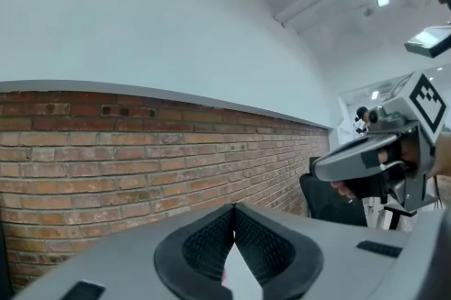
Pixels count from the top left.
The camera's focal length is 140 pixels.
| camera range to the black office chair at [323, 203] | 93 cm. |
